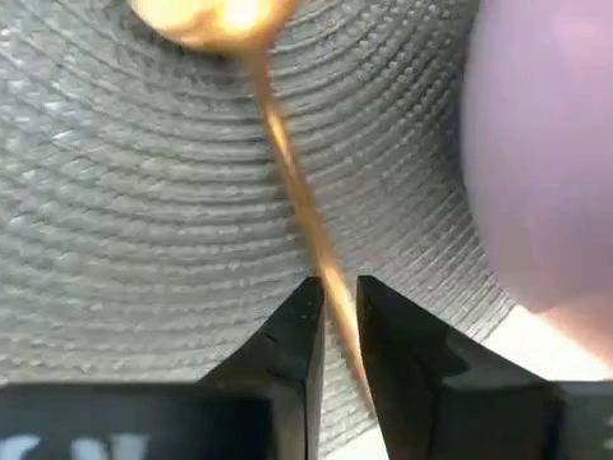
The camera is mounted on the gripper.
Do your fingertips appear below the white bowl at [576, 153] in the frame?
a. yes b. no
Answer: a
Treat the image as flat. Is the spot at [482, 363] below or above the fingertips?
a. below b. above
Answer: a
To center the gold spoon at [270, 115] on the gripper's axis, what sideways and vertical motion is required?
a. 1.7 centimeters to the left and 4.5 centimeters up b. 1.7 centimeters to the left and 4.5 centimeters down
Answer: a
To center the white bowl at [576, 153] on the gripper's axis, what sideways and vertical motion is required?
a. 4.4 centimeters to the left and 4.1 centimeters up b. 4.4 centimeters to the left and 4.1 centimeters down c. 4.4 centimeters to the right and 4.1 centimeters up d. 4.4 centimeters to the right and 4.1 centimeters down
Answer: c
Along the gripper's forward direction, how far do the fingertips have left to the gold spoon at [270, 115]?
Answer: 1.8 centimeters
